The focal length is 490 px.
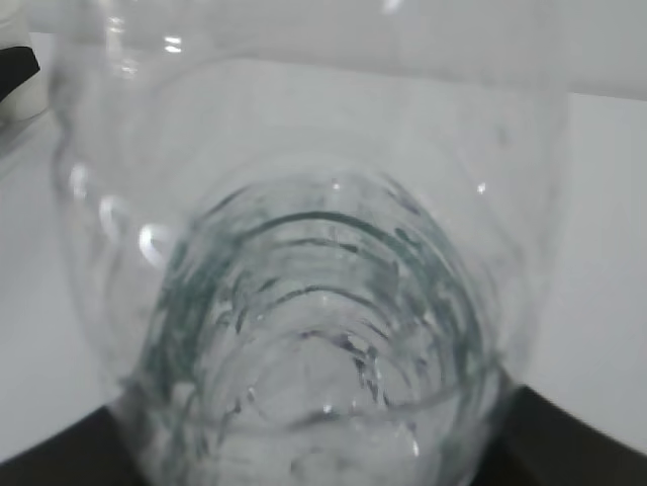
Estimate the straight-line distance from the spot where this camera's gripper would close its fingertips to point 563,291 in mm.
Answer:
210

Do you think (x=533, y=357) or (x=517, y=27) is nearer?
(x=533, y=357)

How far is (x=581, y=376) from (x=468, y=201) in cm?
12.3

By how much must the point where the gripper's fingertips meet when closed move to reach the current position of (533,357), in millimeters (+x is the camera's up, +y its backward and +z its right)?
(-42, -133, 106)

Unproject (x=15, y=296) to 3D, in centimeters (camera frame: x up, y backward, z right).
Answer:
(-4.3, -30.7, -19.0)

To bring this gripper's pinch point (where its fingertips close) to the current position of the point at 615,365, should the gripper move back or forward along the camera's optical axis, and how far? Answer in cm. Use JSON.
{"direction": "forward", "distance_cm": 12.6}

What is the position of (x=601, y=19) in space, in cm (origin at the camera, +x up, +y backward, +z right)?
(15.6, -38.1, 21.0)

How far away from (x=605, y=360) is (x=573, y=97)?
254 mm

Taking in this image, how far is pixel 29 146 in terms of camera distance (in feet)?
1.375

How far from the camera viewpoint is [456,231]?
11.92 inches

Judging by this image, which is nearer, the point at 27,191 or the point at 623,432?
the point at 623,432

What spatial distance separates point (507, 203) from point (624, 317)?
0.308ft

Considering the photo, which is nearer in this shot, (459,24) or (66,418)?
(66,418)

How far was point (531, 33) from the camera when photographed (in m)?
0.406

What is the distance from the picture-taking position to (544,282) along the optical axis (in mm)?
285

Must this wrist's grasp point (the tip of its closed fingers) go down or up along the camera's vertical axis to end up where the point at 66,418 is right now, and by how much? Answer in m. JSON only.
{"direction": "down", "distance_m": 0.070}

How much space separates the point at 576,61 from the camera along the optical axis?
41.0 centimetres

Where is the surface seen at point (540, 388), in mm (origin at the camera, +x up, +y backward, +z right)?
(-79, -242, 104)

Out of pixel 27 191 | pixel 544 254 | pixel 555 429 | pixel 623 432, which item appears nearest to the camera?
pixel 555 429

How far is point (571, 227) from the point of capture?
12.43 inches

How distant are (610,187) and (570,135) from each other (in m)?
0.063

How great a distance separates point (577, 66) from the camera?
1.354 ft

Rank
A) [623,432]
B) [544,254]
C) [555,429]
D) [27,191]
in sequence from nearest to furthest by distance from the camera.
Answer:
1. [555,429]
2. [623,432]
3. [544,254]
4. [27,191]

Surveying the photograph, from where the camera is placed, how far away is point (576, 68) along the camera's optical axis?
41.4 centimetres

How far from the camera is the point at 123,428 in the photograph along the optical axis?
73mm

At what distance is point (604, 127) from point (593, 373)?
0.222 m

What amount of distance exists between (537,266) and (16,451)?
286 mm
